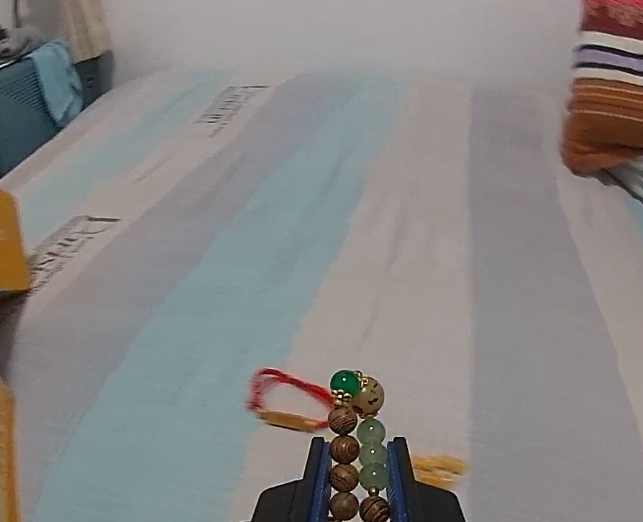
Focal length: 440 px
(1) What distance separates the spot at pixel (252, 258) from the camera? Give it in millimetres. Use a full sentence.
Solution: Relative to the camera, the spot at pixel (252, 258) sits at a depth of 481 mm.
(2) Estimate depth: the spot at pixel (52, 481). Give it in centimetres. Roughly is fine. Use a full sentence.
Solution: In camera coordinates, the spot at pixel (52, 481) has a depth of 25 cm.
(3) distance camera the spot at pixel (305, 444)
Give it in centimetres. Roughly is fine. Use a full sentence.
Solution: The camera sees the spot at pixel (305, 444) at a depth of 28 cm.
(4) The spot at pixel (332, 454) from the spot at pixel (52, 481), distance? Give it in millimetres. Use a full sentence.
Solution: The vector from the spot at pixel (332, 454) to the spot at pixel (52, 481) has a length of 275 mm.
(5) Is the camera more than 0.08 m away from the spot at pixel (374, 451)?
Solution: yes
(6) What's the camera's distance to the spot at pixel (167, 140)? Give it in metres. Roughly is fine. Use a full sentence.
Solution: The spot at pixel (167, 140) appears at a camera distance of 0.84 m.
